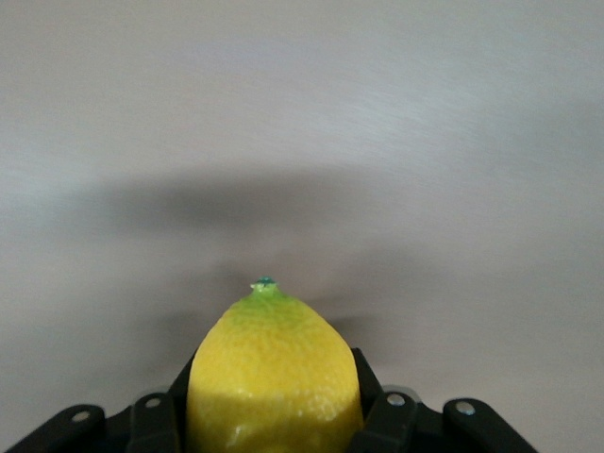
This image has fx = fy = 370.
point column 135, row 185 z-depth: 0.19 metres.
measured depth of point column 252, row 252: 0.19 metres.
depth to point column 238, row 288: 0.20 metres.
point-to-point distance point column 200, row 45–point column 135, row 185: 0.08 metres.
